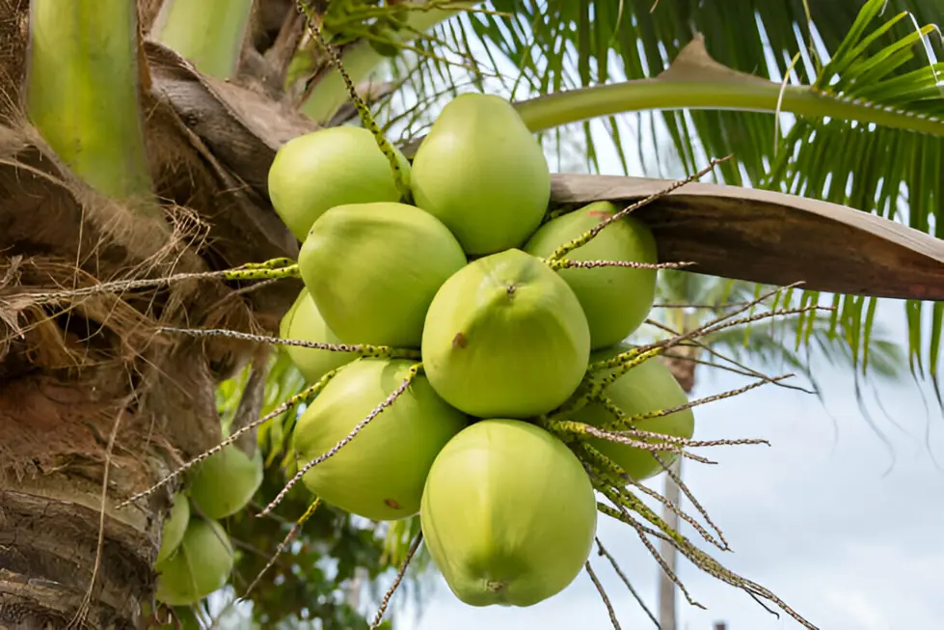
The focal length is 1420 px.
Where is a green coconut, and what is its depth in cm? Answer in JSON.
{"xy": [508, 514], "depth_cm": 142.0}
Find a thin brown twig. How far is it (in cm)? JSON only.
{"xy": [294, 342], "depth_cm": 159.7}
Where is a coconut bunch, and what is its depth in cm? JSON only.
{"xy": [470, 344], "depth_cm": 146.4}
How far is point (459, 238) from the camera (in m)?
1.67
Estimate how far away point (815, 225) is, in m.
1.60
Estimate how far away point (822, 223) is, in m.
1.59
